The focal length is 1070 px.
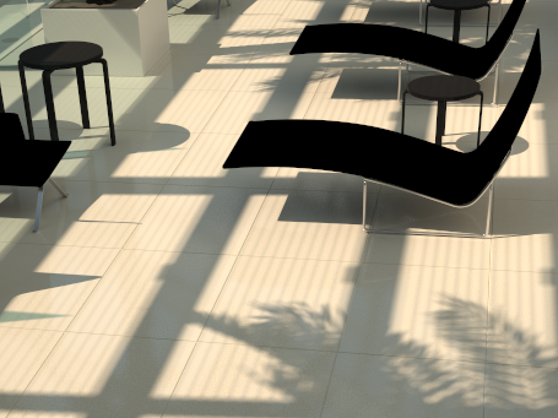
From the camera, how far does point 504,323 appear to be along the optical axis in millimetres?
6302

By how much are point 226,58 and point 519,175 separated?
13.4ft

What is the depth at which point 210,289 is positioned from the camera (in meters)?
6.77

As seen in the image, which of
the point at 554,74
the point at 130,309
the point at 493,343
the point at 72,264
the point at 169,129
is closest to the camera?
the point at 493,343

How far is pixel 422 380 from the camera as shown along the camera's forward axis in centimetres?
575

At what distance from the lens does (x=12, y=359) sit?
605cm

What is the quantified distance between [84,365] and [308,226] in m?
2.22

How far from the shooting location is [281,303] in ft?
21.6

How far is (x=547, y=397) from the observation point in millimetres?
5579

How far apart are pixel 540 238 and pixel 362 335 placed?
1.75 meters

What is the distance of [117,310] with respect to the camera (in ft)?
21.5

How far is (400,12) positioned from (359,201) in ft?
17.4

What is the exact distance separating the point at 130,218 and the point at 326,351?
2.32 m

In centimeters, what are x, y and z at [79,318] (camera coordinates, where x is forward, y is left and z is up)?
(647, 122, -66)

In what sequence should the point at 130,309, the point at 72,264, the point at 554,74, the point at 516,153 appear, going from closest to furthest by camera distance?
the point at 130,309
the point at 72,264
the point at 516,153
the point at 554,74

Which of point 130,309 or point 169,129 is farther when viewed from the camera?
point 169,129

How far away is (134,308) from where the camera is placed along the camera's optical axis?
259 inches

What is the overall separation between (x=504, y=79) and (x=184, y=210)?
3.94m

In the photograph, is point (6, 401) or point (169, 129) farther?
point (169, 129)

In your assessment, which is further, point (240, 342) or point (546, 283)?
point (546, 283)

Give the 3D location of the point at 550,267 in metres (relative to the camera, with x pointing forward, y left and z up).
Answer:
(6.92, -1.72, -0.39)

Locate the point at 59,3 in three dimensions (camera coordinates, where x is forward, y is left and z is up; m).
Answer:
(11.15, 2.22, 2.04)

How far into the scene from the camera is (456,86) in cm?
863
